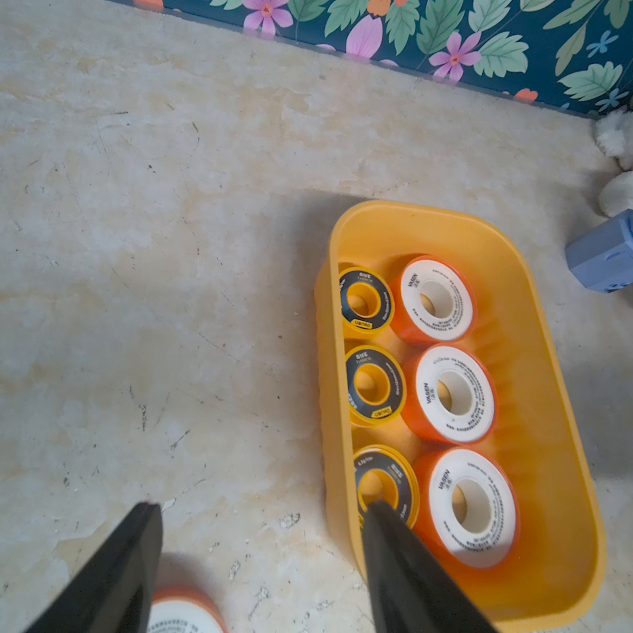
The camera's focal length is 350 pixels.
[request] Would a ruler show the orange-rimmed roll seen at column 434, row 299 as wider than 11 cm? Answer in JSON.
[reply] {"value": false}
